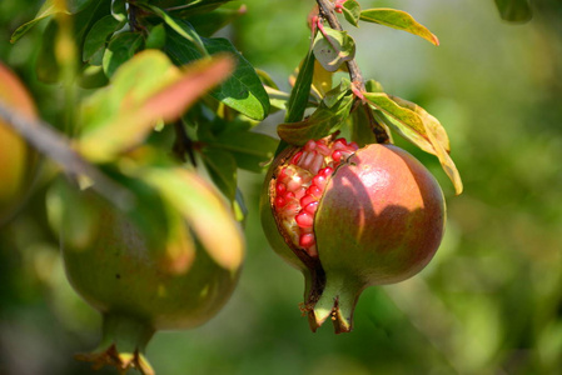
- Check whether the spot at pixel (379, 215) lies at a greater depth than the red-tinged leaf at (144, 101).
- yes
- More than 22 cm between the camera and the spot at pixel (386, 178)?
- yes
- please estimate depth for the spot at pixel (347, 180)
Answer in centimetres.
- 45.3 cm
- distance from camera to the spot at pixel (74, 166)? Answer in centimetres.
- 32.7 cm
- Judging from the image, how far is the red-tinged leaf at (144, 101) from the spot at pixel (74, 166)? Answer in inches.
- 1.1 in
